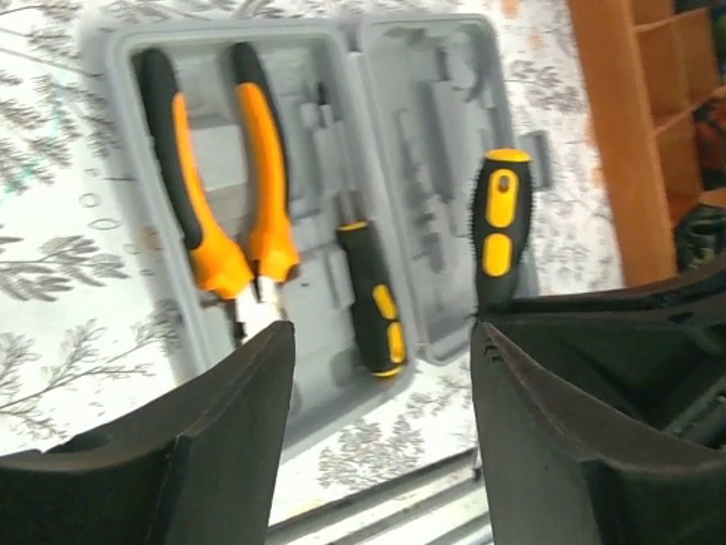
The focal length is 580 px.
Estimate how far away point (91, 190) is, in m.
0.24
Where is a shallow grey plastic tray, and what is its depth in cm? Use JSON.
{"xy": [414, 85], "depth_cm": 35.1}
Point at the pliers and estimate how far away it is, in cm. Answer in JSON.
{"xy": [223, 272], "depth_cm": 24.9}
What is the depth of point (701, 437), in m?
0.21
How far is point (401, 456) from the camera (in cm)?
35.5
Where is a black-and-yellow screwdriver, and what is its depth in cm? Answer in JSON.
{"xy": [501, 211], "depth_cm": 22.9}
